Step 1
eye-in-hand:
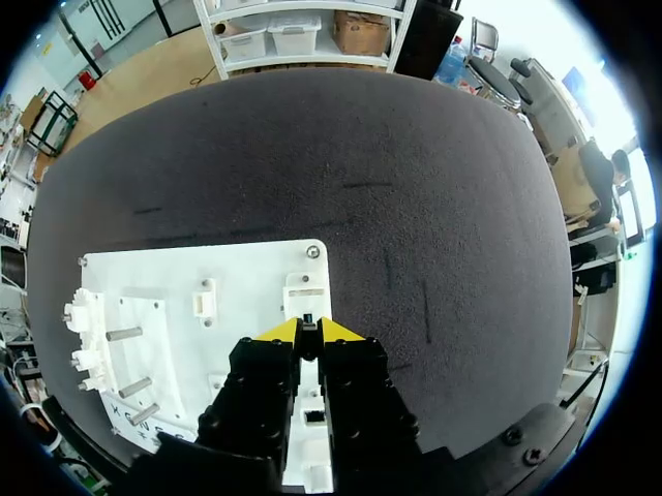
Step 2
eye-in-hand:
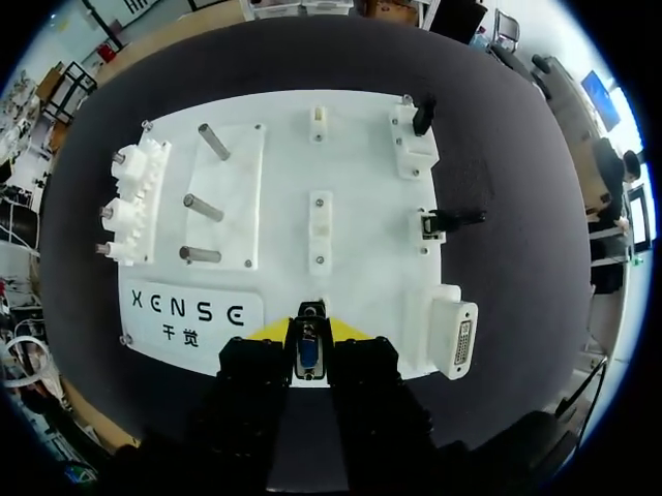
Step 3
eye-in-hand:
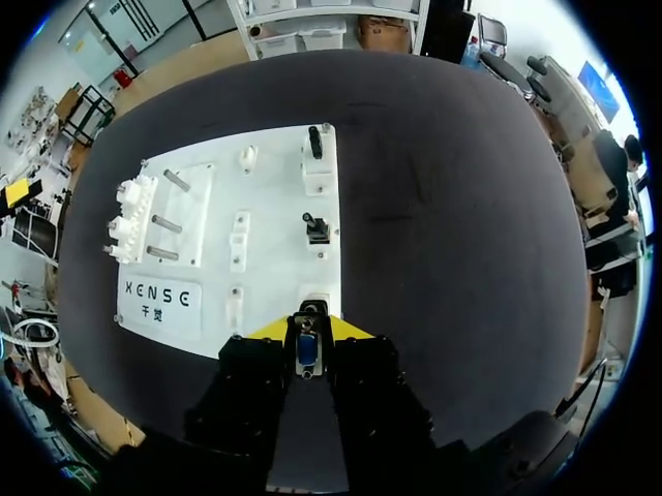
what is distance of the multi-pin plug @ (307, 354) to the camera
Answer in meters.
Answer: About 0.10 m
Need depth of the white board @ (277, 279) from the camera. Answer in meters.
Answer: About 0.19 m
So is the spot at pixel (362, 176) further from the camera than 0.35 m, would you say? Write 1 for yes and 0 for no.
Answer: 0
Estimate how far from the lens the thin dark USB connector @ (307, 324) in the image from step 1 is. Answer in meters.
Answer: About 0.11 m
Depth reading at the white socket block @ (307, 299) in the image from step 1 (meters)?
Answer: About 0.13 m
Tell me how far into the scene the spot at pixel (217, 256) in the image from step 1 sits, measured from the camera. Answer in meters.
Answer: About 0.16 m
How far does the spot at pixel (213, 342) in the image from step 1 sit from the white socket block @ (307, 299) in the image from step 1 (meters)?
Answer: About 0.09 m
